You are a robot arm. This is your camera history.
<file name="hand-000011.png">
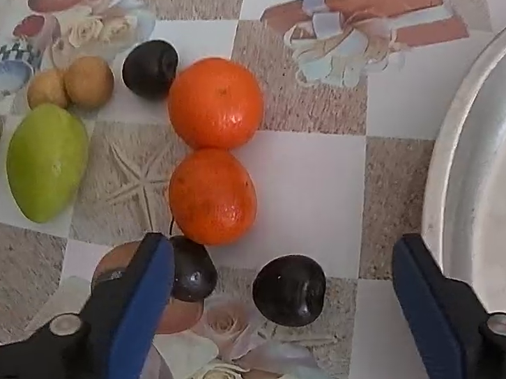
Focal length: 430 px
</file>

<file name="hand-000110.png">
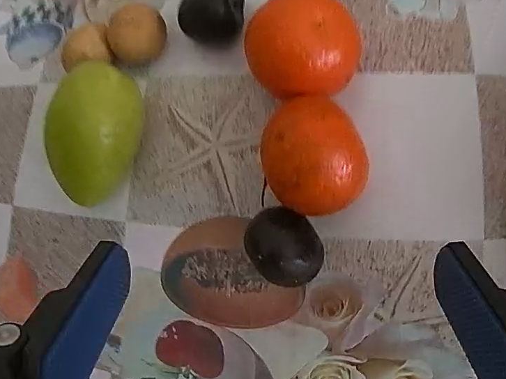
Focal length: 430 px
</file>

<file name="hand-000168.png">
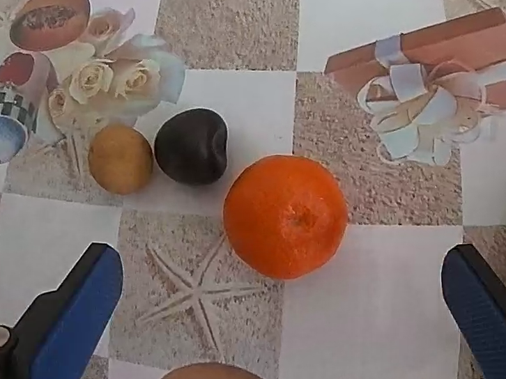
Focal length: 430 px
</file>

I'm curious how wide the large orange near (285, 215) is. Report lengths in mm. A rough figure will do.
39 millimetres
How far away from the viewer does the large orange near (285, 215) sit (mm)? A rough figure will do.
124 millimetres
